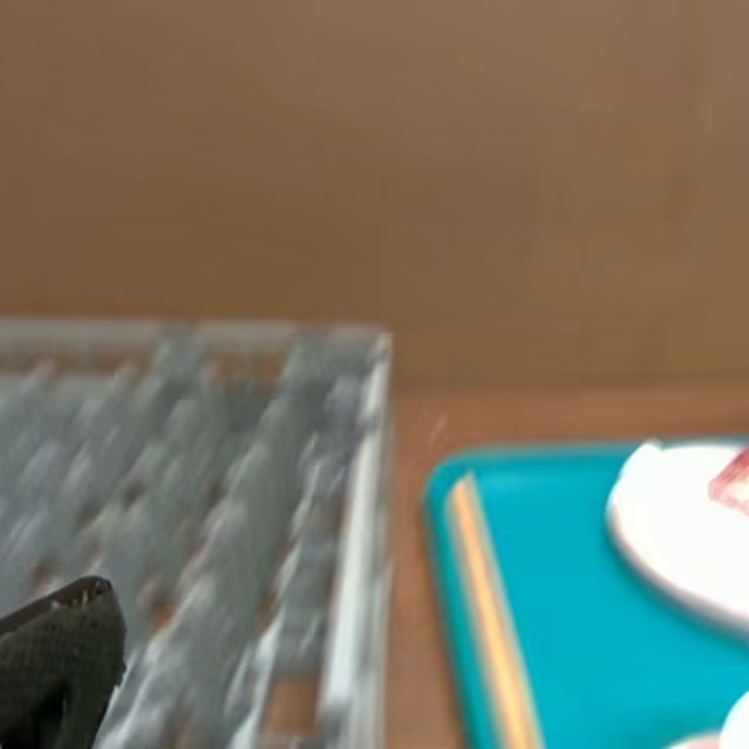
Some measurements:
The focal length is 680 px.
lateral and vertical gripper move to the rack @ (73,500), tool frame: Left by 23 cm / down by 18 cm
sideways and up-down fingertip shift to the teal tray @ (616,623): Right by 9 cm / down by 21 cm
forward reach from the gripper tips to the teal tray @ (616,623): 20 cm
